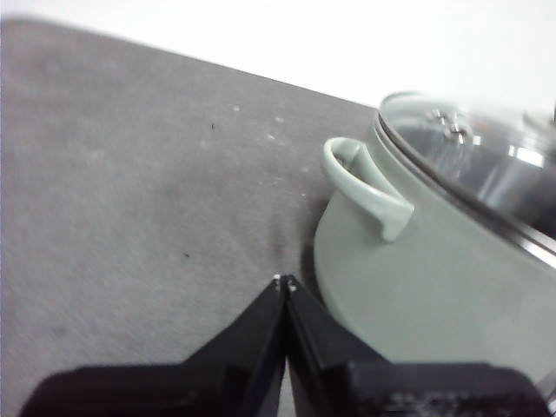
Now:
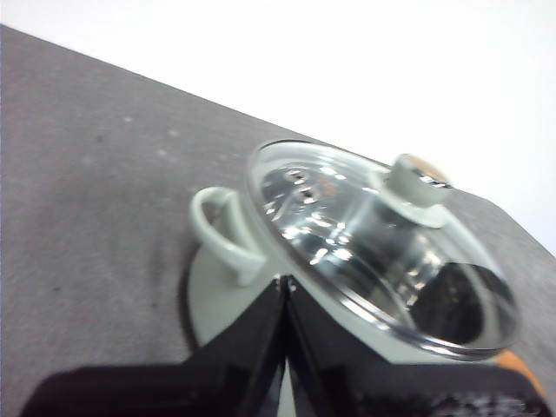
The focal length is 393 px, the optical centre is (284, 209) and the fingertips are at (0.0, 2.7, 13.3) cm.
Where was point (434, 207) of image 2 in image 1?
out of view
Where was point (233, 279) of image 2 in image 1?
[374, 234]
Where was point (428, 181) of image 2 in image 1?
out of view
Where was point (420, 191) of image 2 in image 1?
out of view
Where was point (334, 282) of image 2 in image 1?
[512, 225]
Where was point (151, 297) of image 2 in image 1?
[275, 267]
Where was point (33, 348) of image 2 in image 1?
[168, 308]
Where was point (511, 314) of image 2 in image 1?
out of view
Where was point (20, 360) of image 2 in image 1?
[156, 318]
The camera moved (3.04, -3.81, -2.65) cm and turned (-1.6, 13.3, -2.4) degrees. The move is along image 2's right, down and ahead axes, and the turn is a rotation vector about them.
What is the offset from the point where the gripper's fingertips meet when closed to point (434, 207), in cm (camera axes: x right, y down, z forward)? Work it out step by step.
Same point in image 1: out of view, so can't triangulate
Depth by eye: about 28.3 cm
Right of the camera = (x - centre x) * depth / focal length = (434 - 284) * 28.3 / 393 = 10.8 cm
Down from the camera = (y - centre y) * depth / focal length = (207 - 209) * 28.3 / 393 = -0.1 cm
From the fingertips = (right, down, depth) - fingertips = (10.8, -0.1, 28.3) - (0.0, 2.7, 13.3) = (10.8, -2.8, 15.0) cm
Between the fingers? no
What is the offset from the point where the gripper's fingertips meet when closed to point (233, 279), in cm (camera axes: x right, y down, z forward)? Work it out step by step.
Same point in image 1: (374, 234)
Lens distortion: small
Corrected for the turn = (374, 234) rotated by (1.6, -13.3, 2.4) degrees = (280, 224)
Disparity in y = 224 - 279 = -55 px
Pixels from centre = 224 - 209 = 15 px
Depth = (focal length * move down - pixels from centre * move ahead) / disparity = (393 * (-3.81) - 15 * (-2.65)) / (-55) = (-1497.33 - (-39.75)) / (-55) = -1457.58 / (-55) = 26.5 cm
Right of the camera = (x - centre x) * depth / focal length = (233 - 284) * 26.5 / 393 = -3.4 cm
Down from the camera = (y - centre y) * depth / focal length = (279 - 209) * 26.5 / 393 = 4.7 cm
From the fingertips = (right, down, depth) - fingertips = (-3.4, 4.7, 26.5) - (0.0, 2.7, 13.3) = (-3.4, 2.0, 13.2) cm
Between the fingers? no
